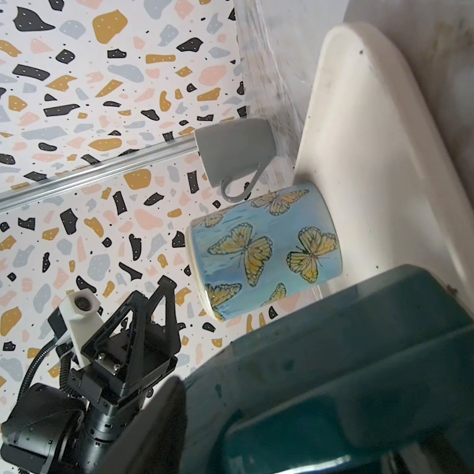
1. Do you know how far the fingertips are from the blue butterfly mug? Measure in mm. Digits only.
160
